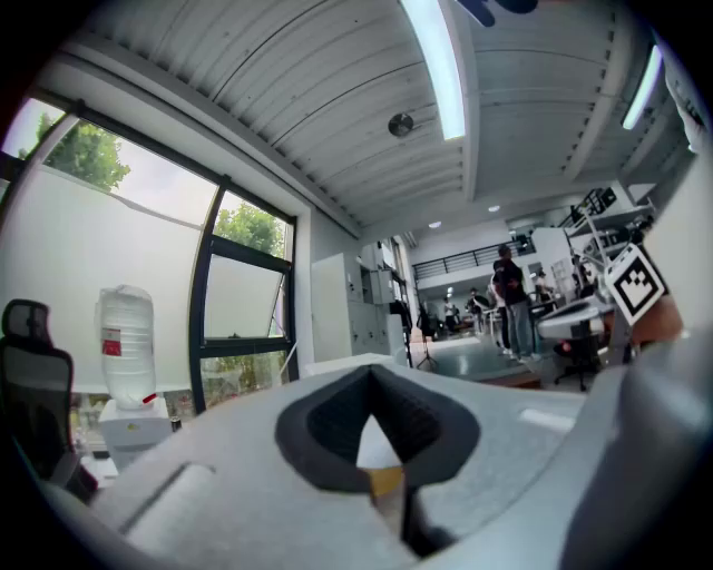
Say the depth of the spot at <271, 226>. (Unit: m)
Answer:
about 1.683 meters
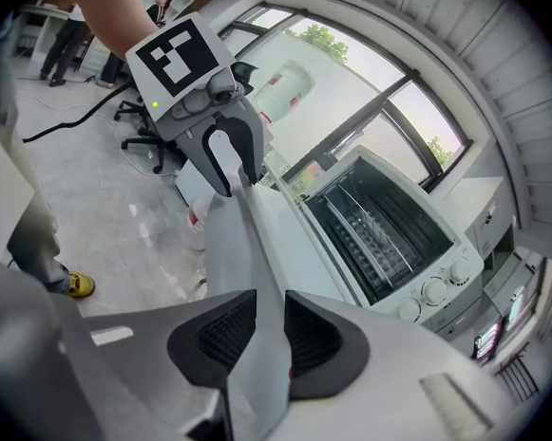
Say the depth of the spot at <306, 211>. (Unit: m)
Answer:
about 0.396 meters
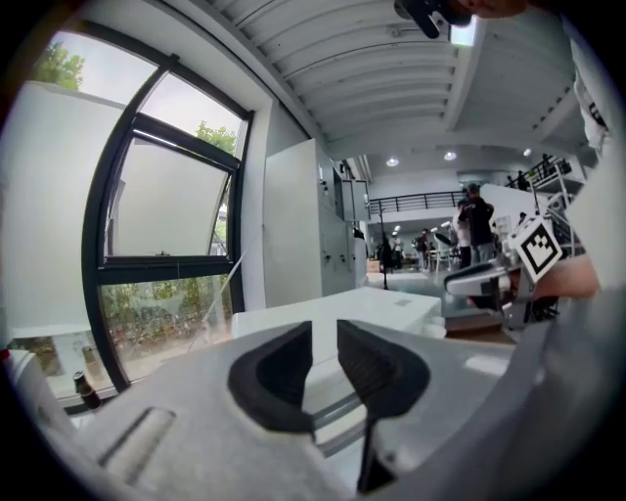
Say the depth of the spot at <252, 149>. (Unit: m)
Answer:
about 1.025 meters
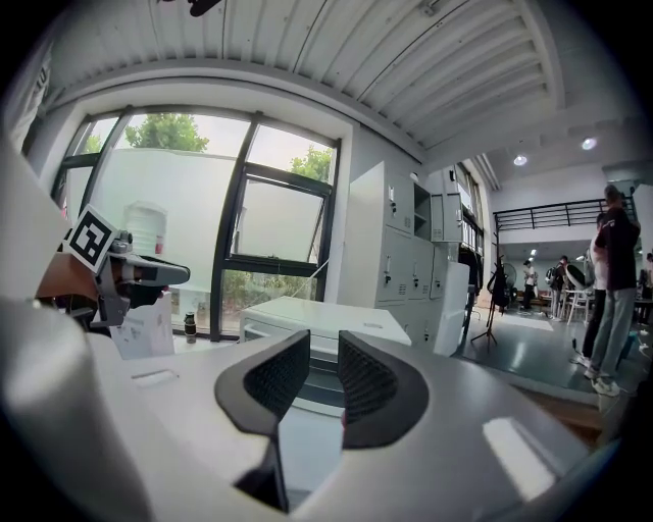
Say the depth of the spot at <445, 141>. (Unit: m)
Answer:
about 1.379 meters
